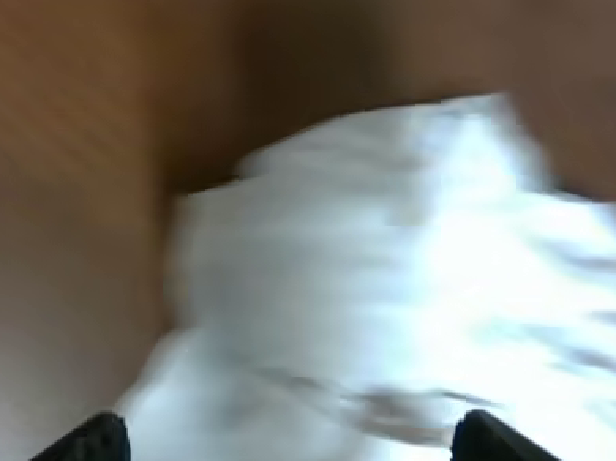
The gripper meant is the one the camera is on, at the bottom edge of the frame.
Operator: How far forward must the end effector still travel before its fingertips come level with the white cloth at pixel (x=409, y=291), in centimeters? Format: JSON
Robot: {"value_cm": 16.5}
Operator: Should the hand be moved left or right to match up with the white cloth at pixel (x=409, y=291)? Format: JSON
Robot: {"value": "right"}
